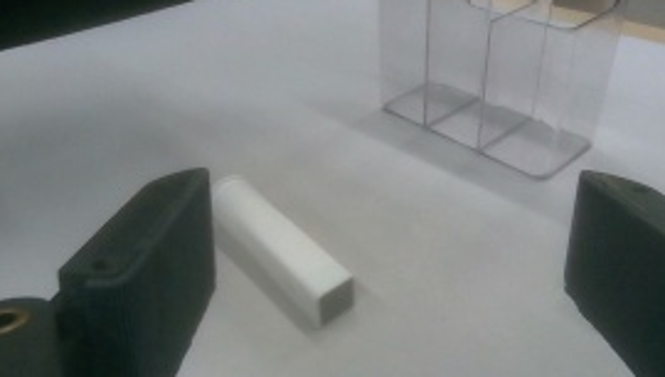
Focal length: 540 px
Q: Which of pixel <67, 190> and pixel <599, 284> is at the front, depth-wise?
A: Pixel <599, 284>.
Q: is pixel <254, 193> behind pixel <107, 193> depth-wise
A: No.
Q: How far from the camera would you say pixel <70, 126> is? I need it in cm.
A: 37.2 centimetres.
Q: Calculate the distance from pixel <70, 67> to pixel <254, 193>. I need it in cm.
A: 29.5 centimetres.
